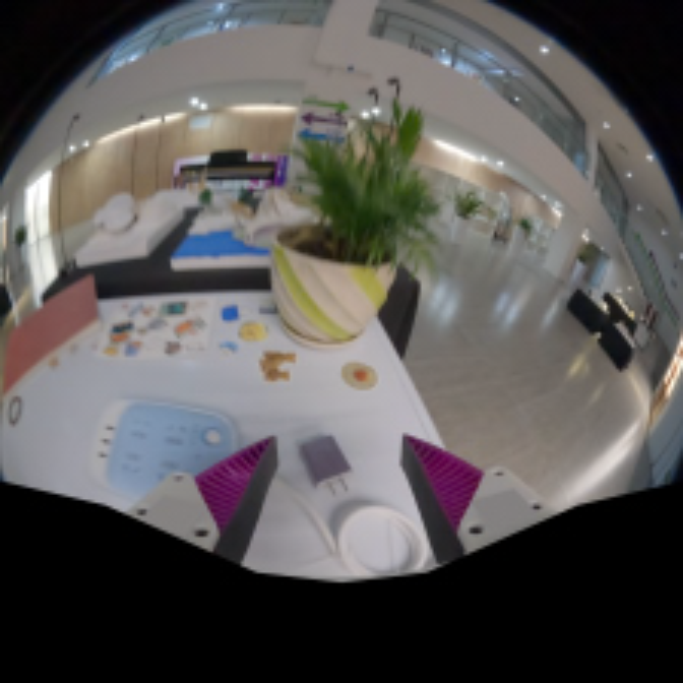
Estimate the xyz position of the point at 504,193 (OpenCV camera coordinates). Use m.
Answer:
(4.052, -3.652, 4.919)

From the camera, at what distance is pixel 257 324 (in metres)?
0.425

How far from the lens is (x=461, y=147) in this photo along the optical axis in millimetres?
3858

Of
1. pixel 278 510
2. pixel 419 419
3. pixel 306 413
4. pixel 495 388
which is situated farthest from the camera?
pixel 495 388

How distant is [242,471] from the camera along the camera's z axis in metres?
0.110

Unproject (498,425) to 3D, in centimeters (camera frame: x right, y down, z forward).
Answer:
(98.2, 53.2, 139.8)

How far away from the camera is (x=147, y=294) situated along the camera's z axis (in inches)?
20.66

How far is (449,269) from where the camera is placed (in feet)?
10.969

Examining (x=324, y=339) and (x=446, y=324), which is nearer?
(x=324, y=339)

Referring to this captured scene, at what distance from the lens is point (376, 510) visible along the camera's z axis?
217 mm

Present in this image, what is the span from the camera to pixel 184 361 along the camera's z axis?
0.331 meters

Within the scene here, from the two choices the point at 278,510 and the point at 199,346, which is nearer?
the point at 278,510

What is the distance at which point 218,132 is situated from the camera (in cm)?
324.7

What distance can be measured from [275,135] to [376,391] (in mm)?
5127

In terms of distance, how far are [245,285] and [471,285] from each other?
10.427 ft

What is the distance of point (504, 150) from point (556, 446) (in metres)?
4.488

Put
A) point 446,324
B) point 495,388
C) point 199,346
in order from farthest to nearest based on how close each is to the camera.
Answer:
point 446,324 > point 495,388 > point 199,346

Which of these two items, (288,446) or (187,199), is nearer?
(288,446)

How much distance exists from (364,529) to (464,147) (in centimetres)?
585.9

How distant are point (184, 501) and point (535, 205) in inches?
324.96

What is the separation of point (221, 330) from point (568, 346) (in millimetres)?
3807

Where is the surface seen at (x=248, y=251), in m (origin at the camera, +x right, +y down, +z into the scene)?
(-0.235, -0.224, 0.619)

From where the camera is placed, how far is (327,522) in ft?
0.694
